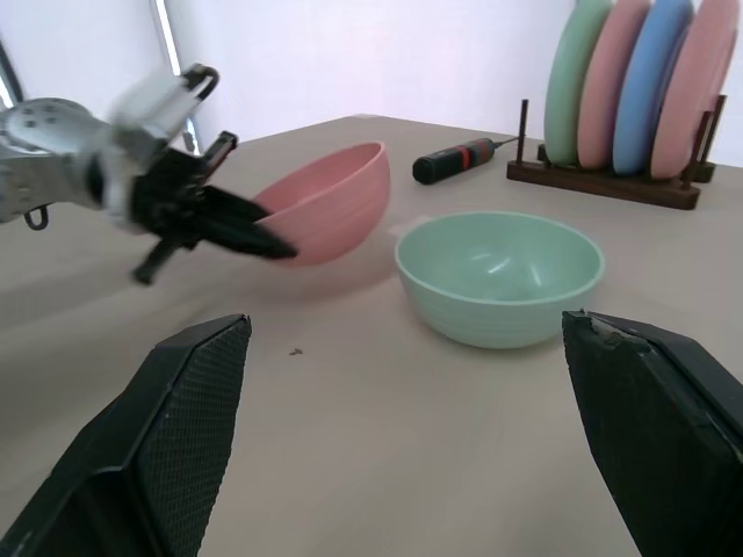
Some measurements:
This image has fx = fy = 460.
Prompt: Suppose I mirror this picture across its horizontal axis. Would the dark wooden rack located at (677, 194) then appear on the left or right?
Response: right

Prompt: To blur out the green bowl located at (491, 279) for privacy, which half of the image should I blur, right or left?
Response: right

